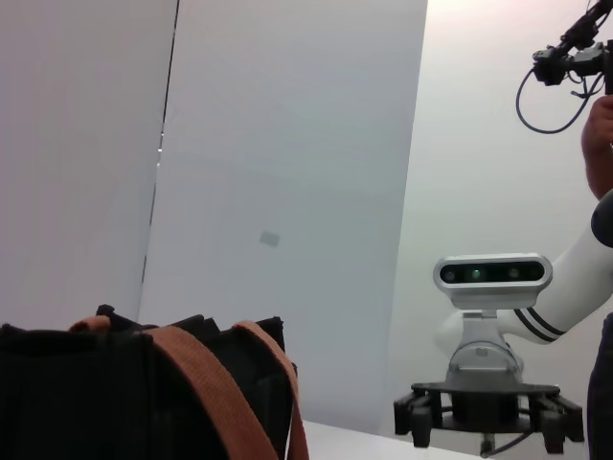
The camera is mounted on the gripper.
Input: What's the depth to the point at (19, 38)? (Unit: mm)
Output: 609 millimeters
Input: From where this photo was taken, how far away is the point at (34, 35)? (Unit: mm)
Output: 629 millimeters
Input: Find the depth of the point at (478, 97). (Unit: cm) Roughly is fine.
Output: 212 centimeters
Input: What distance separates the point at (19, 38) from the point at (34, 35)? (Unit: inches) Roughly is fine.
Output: 1 inch
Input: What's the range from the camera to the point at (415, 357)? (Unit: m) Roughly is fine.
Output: 2.19 meters
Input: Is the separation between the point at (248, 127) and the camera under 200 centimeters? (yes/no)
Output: yes
